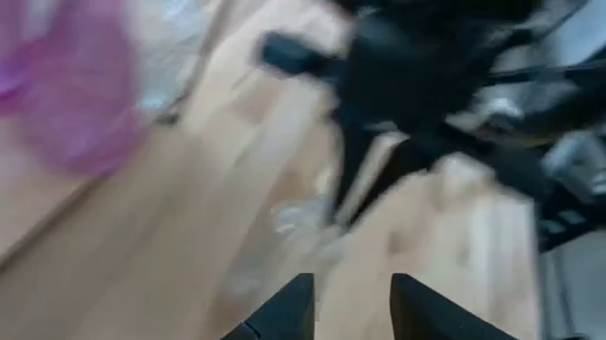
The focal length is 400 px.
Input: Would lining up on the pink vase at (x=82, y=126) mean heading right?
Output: No.
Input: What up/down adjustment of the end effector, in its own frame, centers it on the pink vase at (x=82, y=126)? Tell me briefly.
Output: Roughly 3.1cm up.
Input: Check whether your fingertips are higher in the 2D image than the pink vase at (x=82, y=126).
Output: No.
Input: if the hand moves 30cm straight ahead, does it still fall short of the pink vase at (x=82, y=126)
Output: No.
